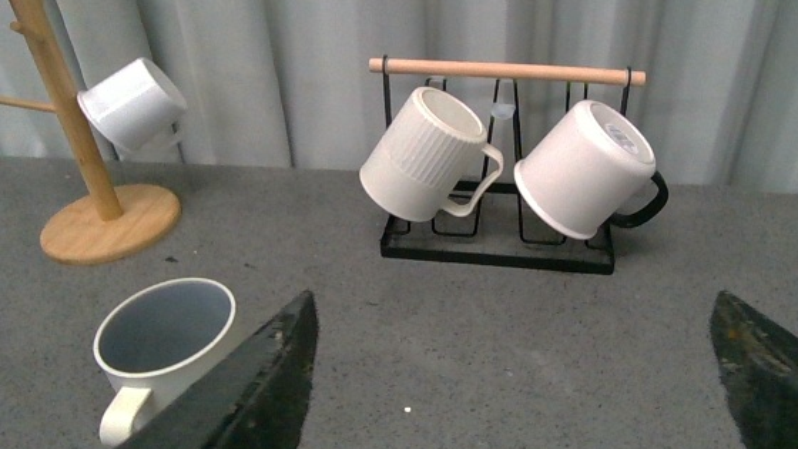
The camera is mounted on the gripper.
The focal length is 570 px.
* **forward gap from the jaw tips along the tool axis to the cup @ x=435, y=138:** 345mm
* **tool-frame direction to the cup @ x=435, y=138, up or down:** down
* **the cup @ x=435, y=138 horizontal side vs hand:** left
